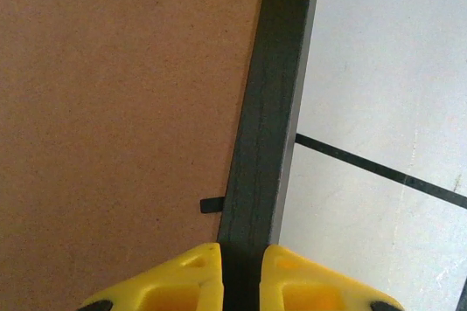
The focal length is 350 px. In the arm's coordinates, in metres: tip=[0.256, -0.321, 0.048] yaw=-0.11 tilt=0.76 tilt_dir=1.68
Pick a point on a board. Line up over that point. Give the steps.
Board: pixel (103, 147)
Spot straight below the gripper: (237, 264)
Gap right in the picture ≈ -0.045 m
Gap up in the picture ≈ 0.036 m
Picture right, in the arm's axes = (cos(yaw), sin(yaw)) = (cos(-0.11), sin(-0.11)) = (0.994, -0.110)
Picture up, in the arm's axes = (-sin(yaw), cos(yaw)) = (0.110, 0.994)
Move = gap right × picture right + gap up × picture up = -0.045 × (0.994, -0.110) + 0.036 × (0.110, 0.994) = (-0.041, 0.041) m
New position = tip + move = (0.256, -0.321) + (-0.041, 0.041) = (0.215, -0.280) m
Distance to move = √((-0.041)² + 0.041²) = 0.058 m
Lined up before the move (within 0.02 m)? 0.058 ≥ 0.02, so no
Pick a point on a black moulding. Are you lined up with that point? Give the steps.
Black moulding: pixel (268, 102)
Spot straight below the gripper: (237, 264)
Gap right in the picture ≈ 0.010 m
Gap up in the picture ≈ 0.044 m
Picture right, in the arm's axes = (cos(yaw), sin(yaw)) = (cos(-0.11), sin(-0.11)) = (0.994, -0.110)
Picture up, in the arm's axes = (-sin(yaw), cos(yaw)) = (0.110, 0.994)
Move = gap right × picture right + gap up × picture up = 0.010 × (0.994, -0.110) + 0.044 × (0.110, 0.994) = (0.015, 0.043) m
New position = tip + move = (0.256, -0.321) + (0.015, 0.043) = (0.271, -0.278) m
Distance to move = √(0.015² + 0.043²) = 0.046 m
Lined up (within 0.02 m)? 0.046 ≥ 0.02, so no
